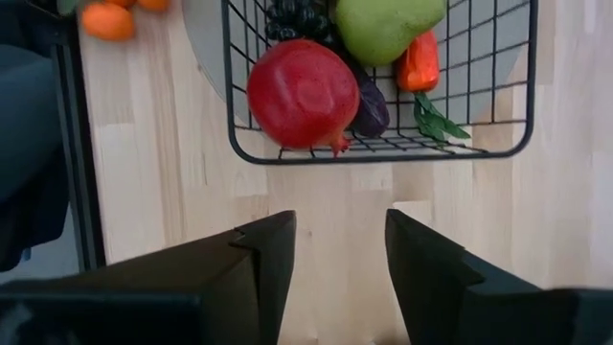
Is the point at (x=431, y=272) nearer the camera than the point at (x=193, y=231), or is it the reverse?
point at (x=431, y=272)
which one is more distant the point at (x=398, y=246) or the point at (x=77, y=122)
point at (x=77, y=122)
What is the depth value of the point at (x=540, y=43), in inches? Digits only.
13.3
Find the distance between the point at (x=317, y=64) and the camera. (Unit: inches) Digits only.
7.9
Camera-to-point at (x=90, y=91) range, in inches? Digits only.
12.8
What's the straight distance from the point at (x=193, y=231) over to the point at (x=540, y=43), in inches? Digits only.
17.3
